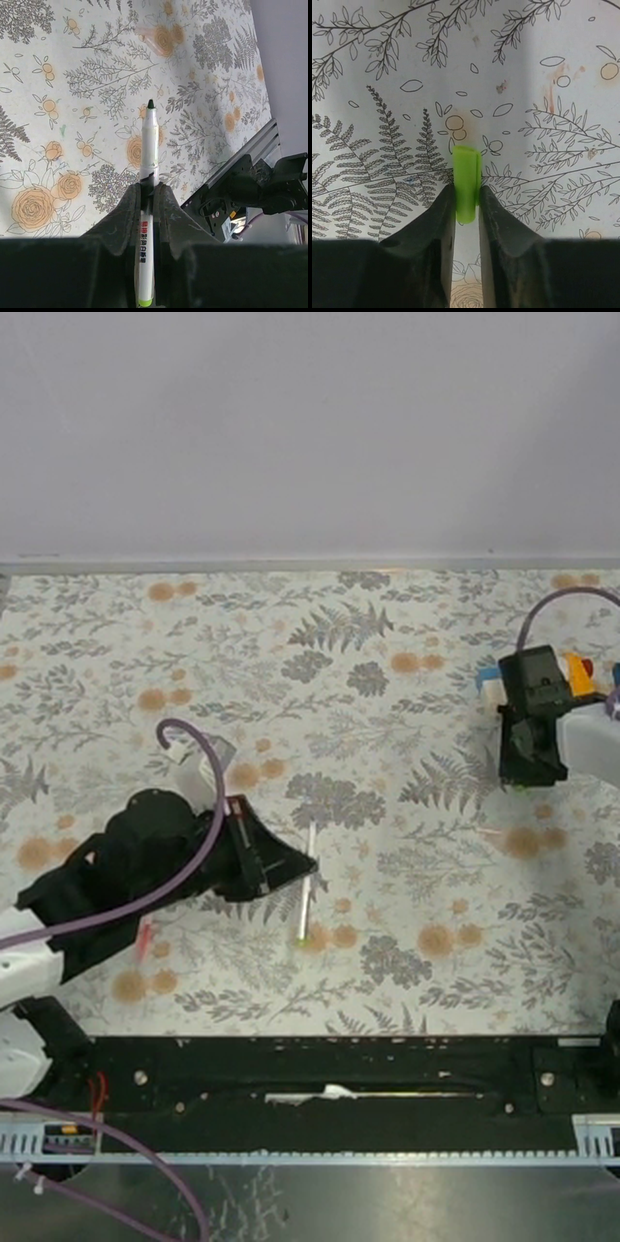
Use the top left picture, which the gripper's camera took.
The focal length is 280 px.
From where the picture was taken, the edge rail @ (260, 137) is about 26.0 in away.
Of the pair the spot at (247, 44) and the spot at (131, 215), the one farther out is the spot at (247, 44).
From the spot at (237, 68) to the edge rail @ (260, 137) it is 7.1 in.
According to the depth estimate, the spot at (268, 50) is 27.0 in from the camera.
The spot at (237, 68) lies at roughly 22.9 in from the camera.
